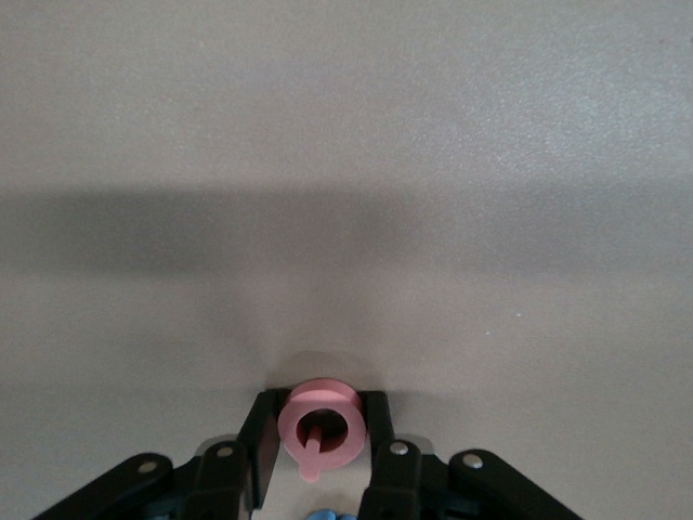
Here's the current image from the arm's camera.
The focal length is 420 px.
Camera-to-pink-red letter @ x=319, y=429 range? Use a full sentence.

From the lens, the pink-red letter @ x=319, y=429 is about 0.154 metres away.

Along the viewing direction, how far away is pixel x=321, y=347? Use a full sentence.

The depth of pixel x=321, y=347 is 0.151 metres.

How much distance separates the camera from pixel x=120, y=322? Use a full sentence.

Pixel x=120, y=322 appears at a camera distance of 0.153 metres.

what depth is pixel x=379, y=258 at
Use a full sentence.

From the lens, pixel x=379, y=258 is about 0.143 metres away.

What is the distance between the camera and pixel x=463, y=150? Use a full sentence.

The picture puts pixel x=463, y=150 at a depth of 0.135 metres.

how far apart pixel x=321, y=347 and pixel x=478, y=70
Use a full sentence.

From pixel x=321, y=347 to pixel x=478, y=70 it is 0.105 metres.

